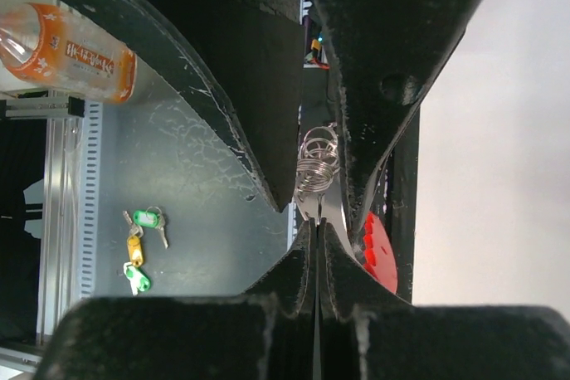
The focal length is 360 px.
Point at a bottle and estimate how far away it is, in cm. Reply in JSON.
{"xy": [58, 52], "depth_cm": 43.3}
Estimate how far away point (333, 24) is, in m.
0.055
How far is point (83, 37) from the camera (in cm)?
46.3
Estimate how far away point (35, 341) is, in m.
0.613
